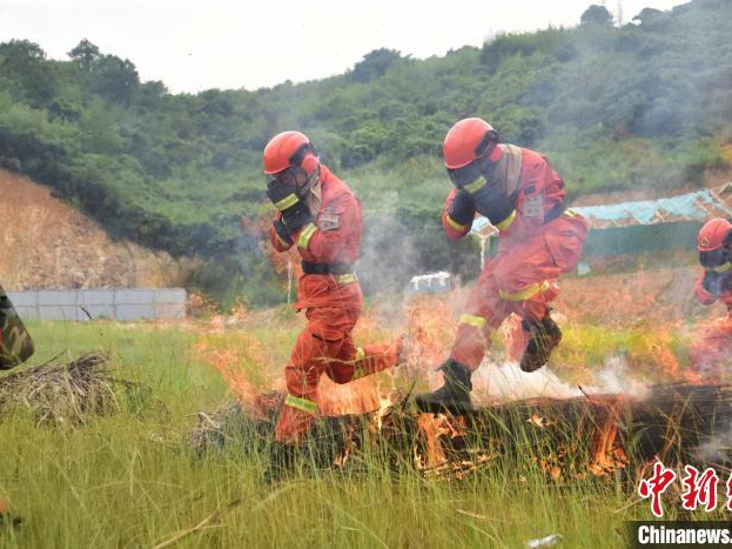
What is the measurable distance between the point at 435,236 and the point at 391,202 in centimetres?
68

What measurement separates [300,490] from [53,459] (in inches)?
55.9

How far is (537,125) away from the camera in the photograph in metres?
11.2

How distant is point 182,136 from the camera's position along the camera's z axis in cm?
1808

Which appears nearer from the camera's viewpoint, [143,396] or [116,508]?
[116,508]

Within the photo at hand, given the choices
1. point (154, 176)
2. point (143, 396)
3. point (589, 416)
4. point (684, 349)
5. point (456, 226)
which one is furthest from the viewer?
point (154, 176)

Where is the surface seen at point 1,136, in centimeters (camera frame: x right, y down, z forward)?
(-1121, -423, 2631)

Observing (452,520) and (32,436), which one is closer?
(452,520)

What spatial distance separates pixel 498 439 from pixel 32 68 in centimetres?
2425

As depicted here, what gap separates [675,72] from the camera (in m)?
12.7

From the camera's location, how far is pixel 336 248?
5.32 metres

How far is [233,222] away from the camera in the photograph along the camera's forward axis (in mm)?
21922

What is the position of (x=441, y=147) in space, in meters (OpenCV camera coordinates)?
(0.90, -1.52, 10.15)

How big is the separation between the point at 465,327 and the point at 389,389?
123cm

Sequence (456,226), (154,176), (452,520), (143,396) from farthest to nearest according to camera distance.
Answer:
(154,176) > (143,396) > (456,226) > (452,520)

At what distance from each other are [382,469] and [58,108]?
22.7 meters

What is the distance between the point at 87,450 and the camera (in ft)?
16.4

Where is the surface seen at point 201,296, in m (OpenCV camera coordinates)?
(-3.63, 0.49, 18.82)

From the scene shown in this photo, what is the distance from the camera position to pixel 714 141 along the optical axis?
2027cm

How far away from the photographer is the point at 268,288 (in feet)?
48.8

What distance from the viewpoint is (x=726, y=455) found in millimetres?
4335

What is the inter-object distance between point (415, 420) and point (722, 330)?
415 cm

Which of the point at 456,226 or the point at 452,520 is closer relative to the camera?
the point at 452,520
